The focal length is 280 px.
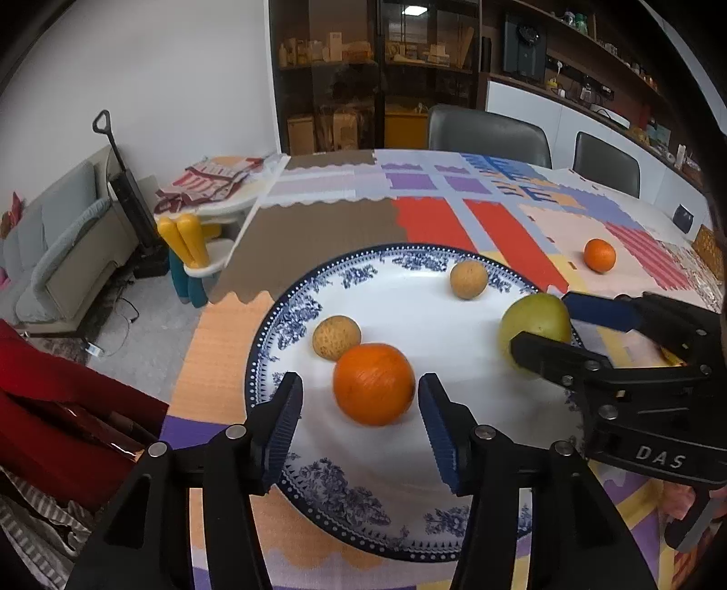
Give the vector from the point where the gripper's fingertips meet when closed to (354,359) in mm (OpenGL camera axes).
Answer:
(-3, 11, -1)

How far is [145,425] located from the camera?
21.4 cm

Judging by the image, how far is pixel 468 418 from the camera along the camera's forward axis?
0.084 m

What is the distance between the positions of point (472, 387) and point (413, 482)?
0.210 ft

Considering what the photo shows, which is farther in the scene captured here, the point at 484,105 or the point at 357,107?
the point at 357,107

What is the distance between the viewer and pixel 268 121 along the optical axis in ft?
3.743

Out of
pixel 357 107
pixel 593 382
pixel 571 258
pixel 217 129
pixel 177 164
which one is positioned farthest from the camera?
pixel 177 164

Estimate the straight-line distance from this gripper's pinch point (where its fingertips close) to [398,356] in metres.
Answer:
0.022

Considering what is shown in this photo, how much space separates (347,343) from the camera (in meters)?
0.150

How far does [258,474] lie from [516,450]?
0.252 feet

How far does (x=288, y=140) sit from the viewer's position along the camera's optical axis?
3.337 ft

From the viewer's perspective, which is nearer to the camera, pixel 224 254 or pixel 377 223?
pixel 377 223

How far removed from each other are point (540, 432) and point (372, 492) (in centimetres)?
9.6

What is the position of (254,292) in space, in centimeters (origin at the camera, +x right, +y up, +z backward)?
(-8.2, 1.3, -20.6)

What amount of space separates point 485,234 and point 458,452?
0.833ft

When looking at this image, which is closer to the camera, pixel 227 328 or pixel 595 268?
pixel 227 328

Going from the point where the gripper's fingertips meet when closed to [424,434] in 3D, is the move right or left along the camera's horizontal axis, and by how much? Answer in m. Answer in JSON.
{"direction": "right", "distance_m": 0.032}

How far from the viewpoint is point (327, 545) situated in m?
0.093

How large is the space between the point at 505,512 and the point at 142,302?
1759mm

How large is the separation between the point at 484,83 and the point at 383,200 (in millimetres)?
977

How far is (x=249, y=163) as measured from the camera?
1.116 m

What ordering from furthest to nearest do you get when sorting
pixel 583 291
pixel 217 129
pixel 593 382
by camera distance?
pixel 217 129, pixel 583 291, pixel 593 382

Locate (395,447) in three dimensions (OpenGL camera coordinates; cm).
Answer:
(1.7, -6.8, -12.5)

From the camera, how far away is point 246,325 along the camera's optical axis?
183 mm

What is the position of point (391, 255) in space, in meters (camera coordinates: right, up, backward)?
(0.024, 0.042, -0.217)

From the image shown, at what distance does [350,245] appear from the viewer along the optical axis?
0.251 metres

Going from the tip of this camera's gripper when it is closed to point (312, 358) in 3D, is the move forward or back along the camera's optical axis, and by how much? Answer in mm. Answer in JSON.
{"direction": "forward", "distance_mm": 28}
